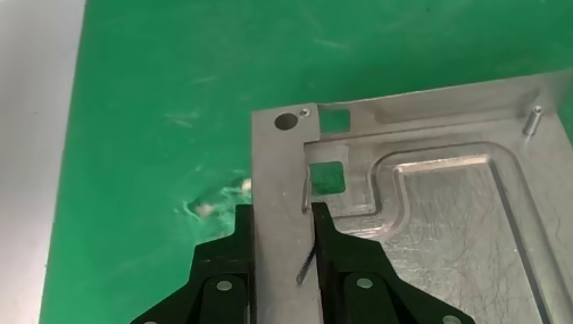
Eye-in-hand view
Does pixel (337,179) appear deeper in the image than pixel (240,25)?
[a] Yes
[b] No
[b]
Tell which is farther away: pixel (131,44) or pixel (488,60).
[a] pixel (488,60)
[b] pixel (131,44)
[b]
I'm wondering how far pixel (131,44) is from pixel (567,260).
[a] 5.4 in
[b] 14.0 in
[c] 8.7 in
[c]
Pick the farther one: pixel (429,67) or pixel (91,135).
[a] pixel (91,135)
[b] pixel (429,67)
[a]
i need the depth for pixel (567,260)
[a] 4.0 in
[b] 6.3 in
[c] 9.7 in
[b]
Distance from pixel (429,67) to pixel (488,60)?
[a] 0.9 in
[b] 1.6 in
[a]
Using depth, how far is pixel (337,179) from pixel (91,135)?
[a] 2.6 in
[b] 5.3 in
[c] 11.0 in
[b]
